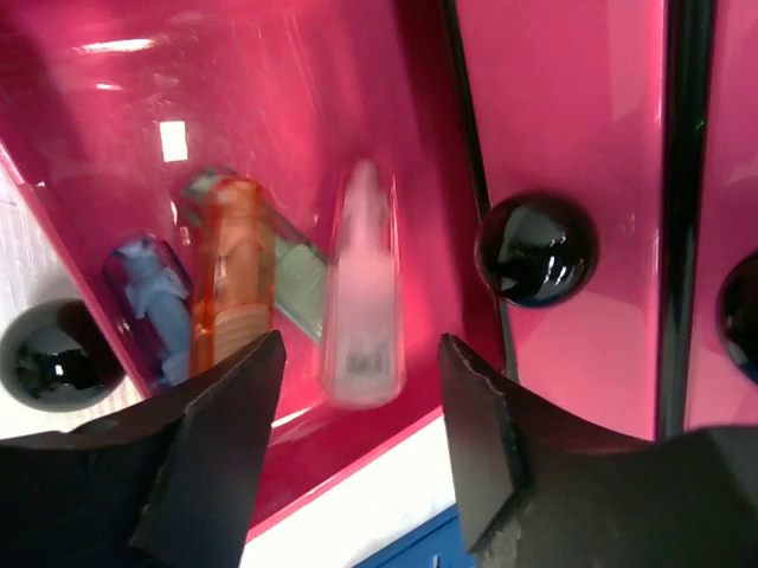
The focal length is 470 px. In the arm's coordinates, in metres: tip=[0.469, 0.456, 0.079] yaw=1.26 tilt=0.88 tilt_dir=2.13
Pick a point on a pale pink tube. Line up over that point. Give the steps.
Pale pink tube: at (363, 296)
Spot straight below the gripper: (359, 342)
Gap right in the picture ≈ 0.000 m
Gap up in the picture ≈ 0.016 m
Picture right, in the arm's axes = (cos(yaw), sin(yaw)) = (cos(1.26), sin(1.26)) = (0.306, 0.952)
Picture up, in the arm's axes = (-sin(yaw), cos(yaw)) = (-0.952, 0.306)
Move = gap right · picture right + gap up · picture up = 0.000 · (0.306, 0.952) + 0.016 · (-0.952, 0.306) = (-0.015, 0.005) m
Target = tip + move = (0.469, 0.456) + (-0.015, 0.005) = (0.454, 0.461) m
Distance to move = √((-0.015)² + 0.005²) = 0.016 m
Lined up to begin with (within 0.02 m)? 0.016 < 0.02, so yes
